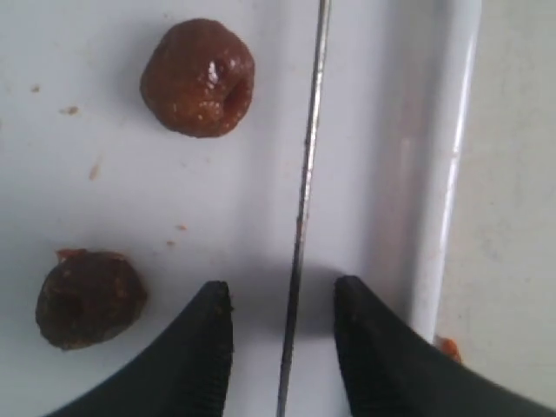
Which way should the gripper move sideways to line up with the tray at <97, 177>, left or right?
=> left
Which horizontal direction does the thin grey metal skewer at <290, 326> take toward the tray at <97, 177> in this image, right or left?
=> left
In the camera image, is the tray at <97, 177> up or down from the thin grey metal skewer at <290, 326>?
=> up
